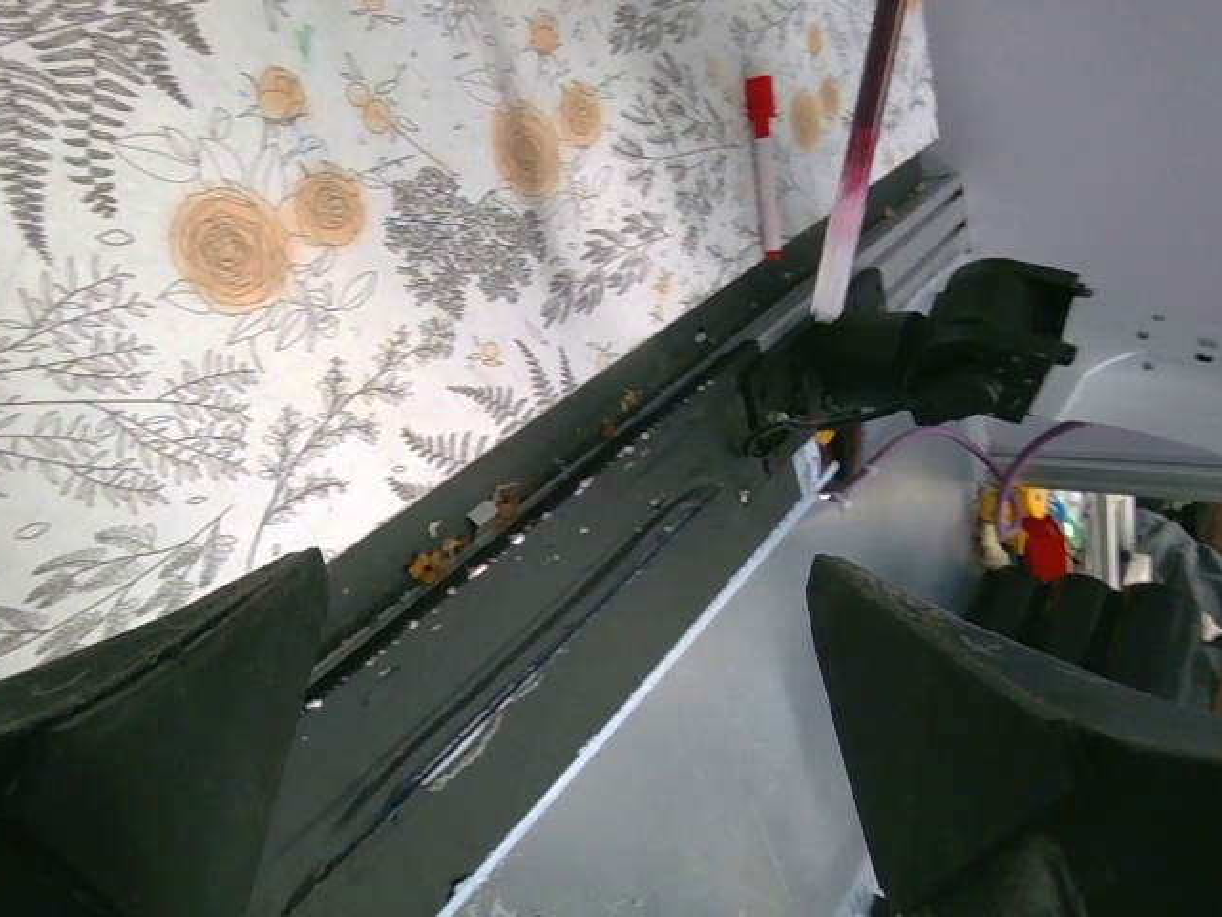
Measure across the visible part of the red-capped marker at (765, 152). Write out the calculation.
Physical span: about 10.5 cm
Edges: (759, 75), (775, 258)
Apparent span = sqrt((775 - 759)^2 + (258 - 75)^2) = 184 px
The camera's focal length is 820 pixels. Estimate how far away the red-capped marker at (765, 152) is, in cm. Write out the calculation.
Distance from the camera = focal length * physical span / apparent span = 820 * 10.5 / 184 = 46.8 cm
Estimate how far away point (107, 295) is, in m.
0.246
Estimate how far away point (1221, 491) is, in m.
0.733
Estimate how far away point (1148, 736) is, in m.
0.067
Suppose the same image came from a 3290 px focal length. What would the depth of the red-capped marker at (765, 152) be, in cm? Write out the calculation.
Distance from the camera = focal length * physical span / apparent span = 3290 * 10.5 / 184 = 187.7 cm
